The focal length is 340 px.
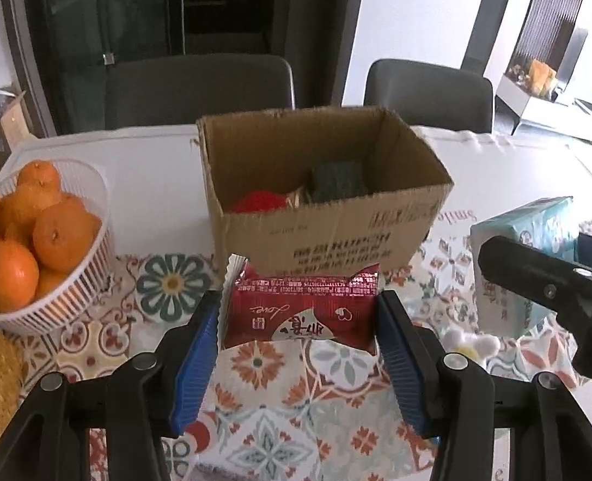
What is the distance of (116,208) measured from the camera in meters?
0.436

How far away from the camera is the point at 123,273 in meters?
0.373

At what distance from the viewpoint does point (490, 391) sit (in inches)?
2.55

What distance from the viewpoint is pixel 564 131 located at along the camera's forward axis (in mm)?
2185

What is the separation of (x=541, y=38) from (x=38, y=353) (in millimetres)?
3386

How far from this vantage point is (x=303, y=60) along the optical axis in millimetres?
1505

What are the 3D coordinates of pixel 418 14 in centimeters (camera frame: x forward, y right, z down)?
(114.4, 53.8, -97.0)

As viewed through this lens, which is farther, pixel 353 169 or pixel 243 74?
pixel 243 74

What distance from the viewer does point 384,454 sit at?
0.902ft

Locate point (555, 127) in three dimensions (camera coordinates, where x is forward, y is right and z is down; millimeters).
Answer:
(2154, 2274, -930)

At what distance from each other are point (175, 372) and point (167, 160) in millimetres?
498

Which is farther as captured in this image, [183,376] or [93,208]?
[93,208]

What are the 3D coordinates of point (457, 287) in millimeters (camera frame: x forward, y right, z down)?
(409, 214, 66)

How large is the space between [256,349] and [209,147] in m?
0.225

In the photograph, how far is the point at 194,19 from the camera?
2499 mm

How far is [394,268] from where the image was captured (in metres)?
0.407

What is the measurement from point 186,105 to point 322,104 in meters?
1.164

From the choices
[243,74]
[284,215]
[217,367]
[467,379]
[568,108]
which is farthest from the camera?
[568,108]

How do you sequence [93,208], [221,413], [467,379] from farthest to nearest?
[93,208] → [221,413] → [467,379]

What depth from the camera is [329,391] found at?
316 millimetres

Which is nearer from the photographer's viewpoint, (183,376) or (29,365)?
(183,376)

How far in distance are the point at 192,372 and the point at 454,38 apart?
5.587ft

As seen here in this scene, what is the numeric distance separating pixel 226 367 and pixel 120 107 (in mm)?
511
